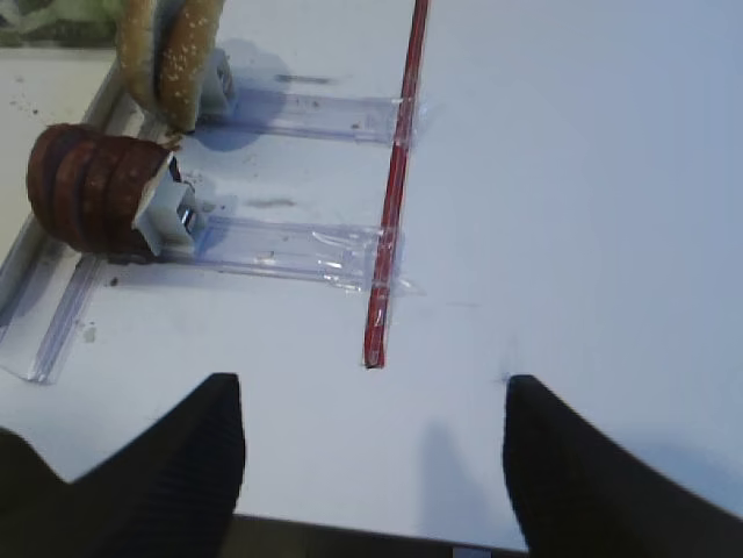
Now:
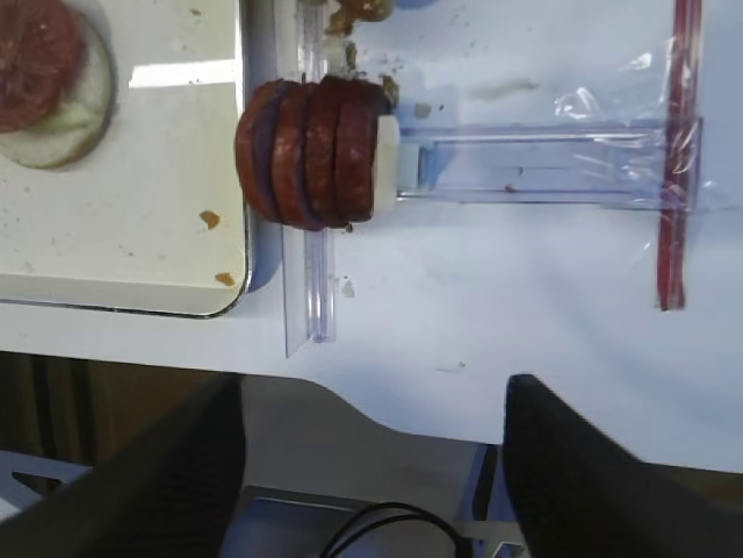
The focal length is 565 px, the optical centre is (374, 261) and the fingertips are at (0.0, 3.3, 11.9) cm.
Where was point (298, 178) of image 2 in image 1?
[79, 174]
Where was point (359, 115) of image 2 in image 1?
[148, 151]
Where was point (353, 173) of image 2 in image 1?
[127, 185]
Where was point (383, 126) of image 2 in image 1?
[165, 168]
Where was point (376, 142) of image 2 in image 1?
[156, 174]
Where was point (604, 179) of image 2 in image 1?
[332, 264]
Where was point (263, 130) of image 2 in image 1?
[66, 139]
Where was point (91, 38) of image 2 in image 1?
out of view
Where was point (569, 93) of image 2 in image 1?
[317, 211]
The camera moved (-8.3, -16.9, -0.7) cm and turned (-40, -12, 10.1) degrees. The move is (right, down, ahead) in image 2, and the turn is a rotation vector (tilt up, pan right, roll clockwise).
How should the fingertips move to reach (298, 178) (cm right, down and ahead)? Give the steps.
Match in image 1: (79, 174)
Lens distortion: small
With the camera's turn undone = (79, 174) rotated by (40, 12, -10.1) degrees = (80, -260)
Disparity in y = -260 − 178 = -438 px
Pixels from centre = -260 − 261 = -521 px
Depth = (focal length × move down − pixels from centre × move ahead) ÷ disparity = (565 × (-16.9) − (-521) × (-0.7)) ÷ (-438) = (-9548.5 − 364.7) ÷ (-438) = -9913.2 ÷ (-438) = 22.6 cm
Right of the camera = (x − centre x) × depth ÷ focal length = (298 − 374) × 22.6 ÷ 565 = -3.0 cm
Down from the camera = (y − centre y) × depth ÷ focal length = (178 − 261) × 22.6 ÷ 565 = -3.3 cm
Offset = (right, down, depth) − fingertips = (-3.0, -3.3, 22.6) − (0.0, 3.3, 11.9) = (-3.0, -6.6, 10.7) cm
Would the fingertips close on that exact spot? no
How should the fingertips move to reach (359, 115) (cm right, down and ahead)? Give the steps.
Match in image 1: (148, 151)
Lens distortion: small
With the camera's turn undone = (148, 151) rotated by (40, 12, -10.1) degrees = (141, -332)
Disparity in y = -332 − 115 = -447 px
Pixels from centre = -332 − 261 = -593 px
Depth = (focal length × move down − pixels from centre × move ahead) ÷ disparity = (565 × (-16.9) − (-593) × (-0.7)) ÷ (-447) = (-9548.5 − 415.1) ÷ (-447) = -9963.6 ÷ (-447) = 22.3 cm
Right of the camera = (x − centre x) × depth ÷ focal length = (359 − 374) × 22.3 ÷ 565 = -0.6 cm
Down from the camera = (y − centre y) × depth ÷ focal length = (115 − 261) × 22.3 ÷ 565 = -5.8 cm
Offset = (right, down, depth) − fingertips = (-0.6, -5.8, 22.3) − (0.0, 3.3, 11.9) = (-0.6, -9.1, 10.4) cm
Would the fingertips close on that exact spot? no
